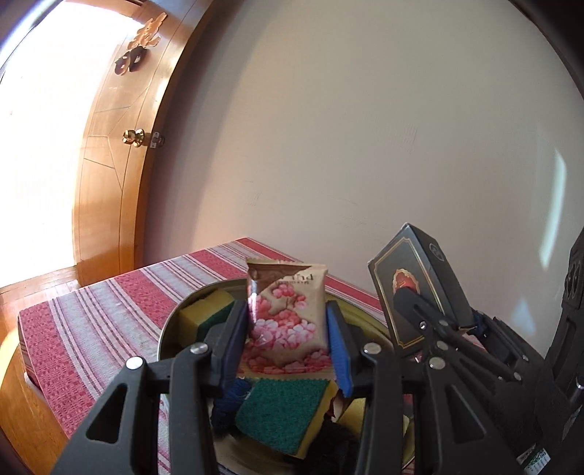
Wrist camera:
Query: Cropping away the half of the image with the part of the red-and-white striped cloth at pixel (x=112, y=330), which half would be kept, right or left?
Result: right
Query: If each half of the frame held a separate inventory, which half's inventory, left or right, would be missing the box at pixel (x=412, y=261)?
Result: left
